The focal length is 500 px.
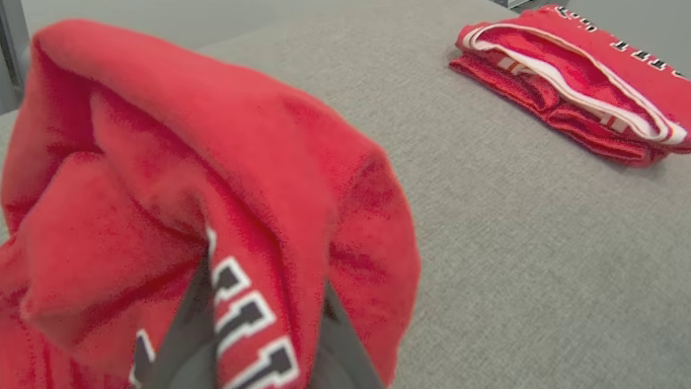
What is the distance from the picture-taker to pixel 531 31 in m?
0.419

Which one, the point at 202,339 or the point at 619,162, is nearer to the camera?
the point at 202,339

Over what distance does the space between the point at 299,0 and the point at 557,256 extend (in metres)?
0.633

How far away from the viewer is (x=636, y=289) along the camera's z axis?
29.3 centimetres

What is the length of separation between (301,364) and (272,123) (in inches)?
1.63

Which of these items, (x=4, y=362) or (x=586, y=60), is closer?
(x=4, y=362)

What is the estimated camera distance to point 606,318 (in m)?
0.271

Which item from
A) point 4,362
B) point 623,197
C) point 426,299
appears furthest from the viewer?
point 623,197

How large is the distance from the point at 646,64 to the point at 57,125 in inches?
18.82

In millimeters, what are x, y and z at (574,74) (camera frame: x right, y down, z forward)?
(174, -92, 413)

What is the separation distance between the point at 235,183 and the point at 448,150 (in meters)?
0.270

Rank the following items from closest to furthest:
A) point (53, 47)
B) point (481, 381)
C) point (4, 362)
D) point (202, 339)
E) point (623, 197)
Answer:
point (202, 339) < point (53, 47) < point (4, 362) < point (481, 381) < point (623, 197)

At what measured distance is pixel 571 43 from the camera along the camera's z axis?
0.443 m

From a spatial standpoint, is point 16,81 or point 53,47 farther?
point 16,81

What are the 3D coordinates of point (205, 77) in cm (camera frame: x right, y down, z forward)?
(-2.5, -2.1, 8.8)

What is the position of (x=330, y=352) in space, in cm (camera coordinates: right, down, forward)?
(-0.2, 2.3, 7.3)

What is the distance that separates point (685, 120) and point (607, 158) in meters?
0.082

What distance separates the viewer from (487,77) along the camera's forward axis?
0.404 metres

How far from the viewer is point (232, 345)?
0.221 feet

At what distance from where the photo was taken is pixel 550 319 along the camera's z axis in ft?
0.852

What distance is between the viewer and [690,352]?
0.902 ft

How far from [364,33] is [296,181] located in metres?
0.384

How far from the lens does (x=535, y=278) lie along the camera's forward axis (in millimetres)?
276
